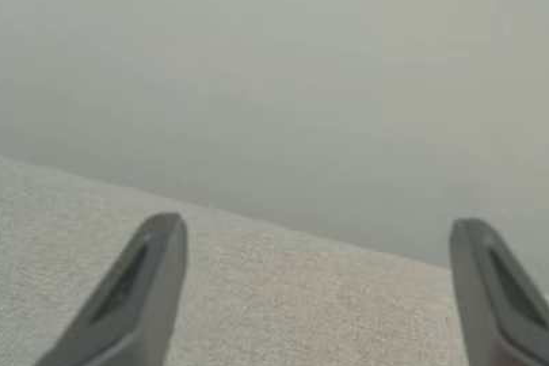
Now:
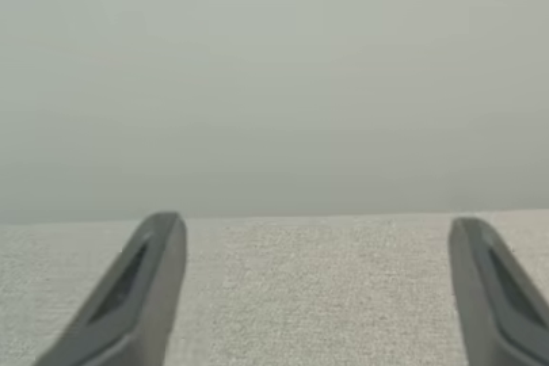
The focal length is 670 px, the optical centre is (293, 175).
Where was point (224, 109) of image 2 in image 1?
[242, 92]
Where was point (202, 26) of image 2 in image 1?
[242, 8]
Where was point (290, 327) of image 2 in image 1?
[256, 359]
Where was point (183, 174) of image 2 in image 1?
[186, 141]
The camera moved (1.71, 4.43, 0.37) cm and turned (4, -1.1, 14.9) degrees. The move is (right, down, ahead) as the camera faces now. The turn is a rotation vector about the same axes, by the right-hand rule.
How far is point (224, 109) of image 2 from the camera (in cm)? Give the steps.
Match in image 1: (242, 92)
Lens distortion: small
With the camera's turn undone = (242, 92) rotated by (-4, 1.1, -14.9) degrees = (242, 153)
Shift in y = 153 - 109 = 44 px
Pixels from centre = 153 - 175 = -22 px
Depth = (focal length · move down - pixels from centre · move ahead) / shift = (670 · 4.43 - (-22) · 0.37) / 44 = (2968.1 - (-8.14)) / 44 = 2976.24 / 44 = 67.6 cm
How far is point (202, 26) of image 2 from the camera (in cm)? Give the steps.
Match in image 1: (242, 8)
Lens distortion: small
With the camera's turn undone = (242, 8) rotated by (-4, 1.1, -14.9) degrees = (221, 73)
Shift in y = 73 - 26 = 47 px
Pixels from centre = 73 - 175 = -102 px
Depth = (focal length · move down - pixels from centre · move ahead) / shift = (670 · 4.43 - (-102) · 0.37) / 47 = (2968.1 - (-37.74)) / 47 = 3005.84 / 47 = 64.0 cm
